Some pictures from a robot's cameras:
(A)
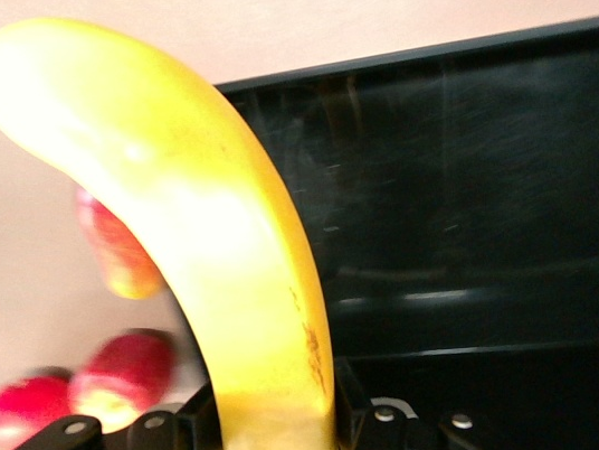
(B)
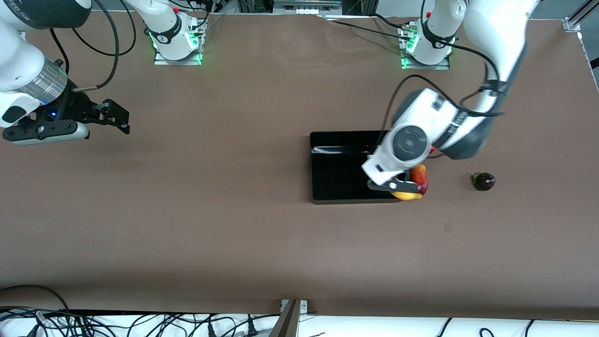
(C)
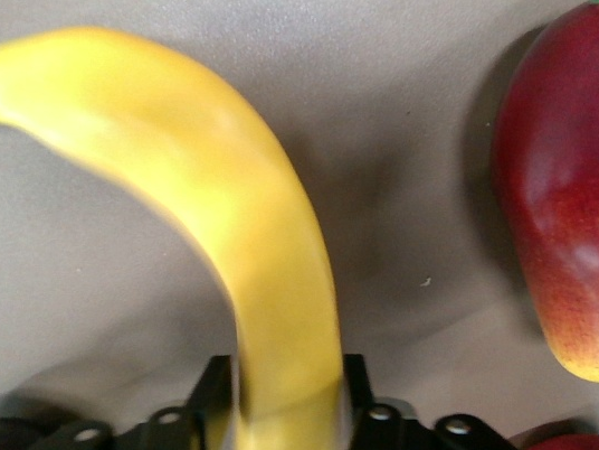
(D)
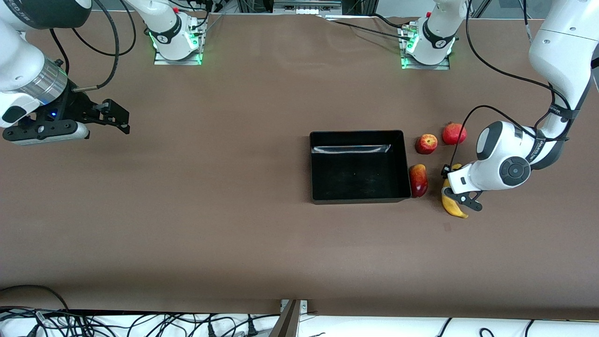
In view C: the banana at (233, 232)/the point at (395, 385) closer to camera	The banana at (233, 232).
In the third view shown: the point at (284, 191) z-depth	13.3 centimeters.
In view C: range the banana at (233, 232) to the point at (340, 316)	6.2 centimeters.
